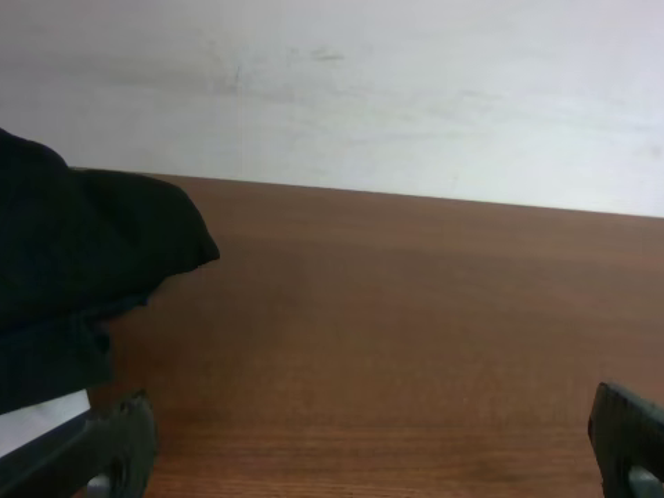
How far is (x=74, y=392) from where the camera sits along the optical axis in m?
0.265

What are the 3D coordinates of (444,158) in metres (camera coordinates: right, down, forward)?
(0.155, -0.124, 0.605)

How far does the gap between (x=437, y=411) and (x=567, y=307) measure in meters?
0.201

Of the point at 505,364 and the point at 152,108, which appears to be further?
the point at 152,108

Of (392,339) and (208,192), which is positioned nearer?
(392,339)

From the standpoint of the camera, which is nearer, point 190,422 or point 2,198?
point 2,198

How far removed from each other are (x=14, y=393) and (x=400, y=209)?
450 mm

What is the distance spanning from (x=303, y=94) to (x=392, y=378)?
0.392m

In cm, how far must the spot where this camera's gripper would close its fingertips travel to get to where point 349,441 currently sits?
21.0

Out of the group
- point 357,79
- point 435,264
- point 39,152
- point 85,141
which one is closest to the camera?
point 39,152

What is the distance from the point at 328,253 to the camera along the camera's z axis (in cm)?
48.5

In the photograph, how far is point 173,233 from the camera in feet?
0.971

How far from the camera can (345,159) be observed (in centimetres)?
61.6

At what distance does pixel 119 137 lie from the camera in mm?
627

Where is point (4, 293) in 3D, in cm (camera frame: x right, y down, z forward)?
(-15.4, 2.1, 22.7)

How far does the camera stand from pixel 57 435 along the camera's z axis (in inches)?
2.97

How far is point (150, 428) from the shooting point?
0.315 feet

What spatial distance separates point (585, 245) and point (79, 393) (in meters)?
0.541

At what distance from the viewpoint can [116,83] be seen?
0.593 m

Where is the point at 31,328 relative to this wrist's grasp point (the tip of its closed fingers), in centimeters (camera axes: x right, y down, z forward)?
(-16.1, 0.7, 14.8)

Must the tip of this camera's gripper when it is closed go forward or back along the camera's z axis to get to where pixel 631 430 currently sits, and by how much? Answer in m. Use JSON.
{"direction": "back", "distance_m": 0.019}

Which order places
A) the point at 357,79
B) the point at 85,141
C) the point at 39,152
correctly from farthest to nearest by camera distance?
the point at 85,141 → the point at 357,79 → the point at 39,152

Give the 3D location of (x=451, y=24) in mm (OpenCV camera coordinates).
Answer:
(144, -270, 526)

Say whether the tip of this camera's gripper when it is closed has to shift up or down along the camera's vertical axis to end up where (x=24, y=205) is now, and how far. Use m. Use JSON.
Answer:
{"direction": "up", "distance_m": 0.056}

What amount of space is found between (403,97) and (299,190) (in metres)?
0.185

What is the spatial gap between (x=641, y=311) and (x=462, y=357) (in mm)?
217

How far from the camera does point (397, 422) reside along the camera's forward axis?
29.9 centimetres
